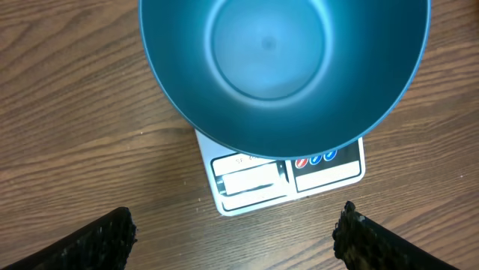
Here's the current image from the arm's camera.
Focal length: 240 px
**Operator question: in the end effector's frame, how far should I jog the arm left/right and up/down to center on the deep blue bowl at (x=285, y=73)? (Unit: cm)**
Move 3.8 cm right and 2.9 cm up.

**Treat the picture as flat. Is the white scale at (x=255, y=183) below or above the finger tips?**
In the picture, the white scale at (x=255, y=183) is above the finger tips.

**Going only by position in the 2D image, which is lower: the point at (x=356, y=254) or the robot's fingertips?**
In the 2D image, the point at (x=356, y=254) appears lower than the robot's fingertips.

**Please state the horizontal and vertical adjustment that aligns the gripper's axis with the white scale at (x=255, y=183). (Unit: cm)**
Shift 1.5 cm right and 7.1 cm down.

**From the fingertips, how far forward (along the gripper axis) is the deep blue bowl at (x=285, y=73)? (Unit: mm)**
136 mm from the fingertips.

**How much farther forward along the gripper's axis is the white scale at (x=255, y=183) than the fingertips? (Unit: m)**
That'd be 0.118 m.

